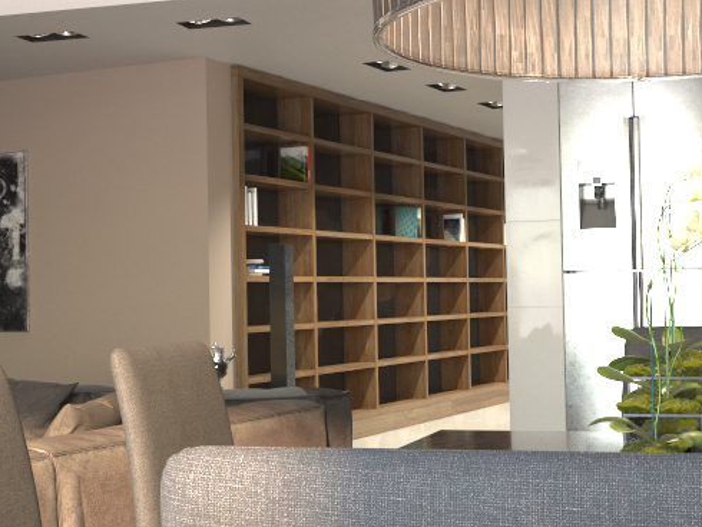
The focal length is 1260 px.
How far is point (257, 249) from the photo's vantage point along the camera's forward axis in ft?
28.1

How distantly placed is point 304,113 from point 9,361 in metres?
2.57

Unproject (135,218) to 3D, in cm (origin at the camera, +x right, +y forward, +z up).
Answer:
(-133, 787, 28)

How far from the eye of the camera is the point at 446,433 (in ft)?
8.54

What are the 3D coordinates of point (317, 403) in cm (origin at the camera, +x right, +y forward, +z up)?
(-12, 458, -51)

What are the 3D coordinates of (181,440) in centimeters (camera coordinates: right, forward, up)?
(-31, 231, -32)

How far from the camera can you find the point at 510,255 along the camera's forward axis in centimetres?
747

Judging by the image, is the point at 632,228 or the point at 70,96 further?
the point at 70,96

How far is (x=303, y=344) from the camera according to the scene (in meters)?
8.72

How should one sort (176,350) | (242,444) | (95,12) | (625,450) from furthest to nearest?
(95,12), (242,444), (176,350), (625,450)

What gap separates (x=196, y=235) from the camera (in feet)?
25.1

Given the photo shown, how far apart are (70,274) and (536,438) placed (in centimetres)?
604

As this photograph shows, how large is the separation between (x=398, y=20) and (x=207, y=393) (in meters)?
1.01

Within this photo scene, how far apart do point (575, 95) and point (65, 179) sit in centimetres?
326

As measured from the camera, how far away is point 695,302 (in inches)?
280

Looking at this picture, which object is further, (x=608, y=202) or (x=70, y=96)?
(x=70, y=96)

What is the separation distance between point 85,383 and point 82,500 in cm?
480

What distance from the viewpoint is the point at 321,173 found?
9.39 metres

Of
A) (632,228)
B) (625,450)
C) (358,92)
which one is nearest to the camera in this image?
(625,450)

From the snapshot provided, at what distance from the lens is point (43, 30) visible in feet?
22.5

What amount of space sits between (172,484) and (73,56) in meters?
7.16

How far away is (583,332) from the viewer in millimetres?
7324

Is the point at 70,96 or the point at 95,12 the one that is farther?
the point at 70,96
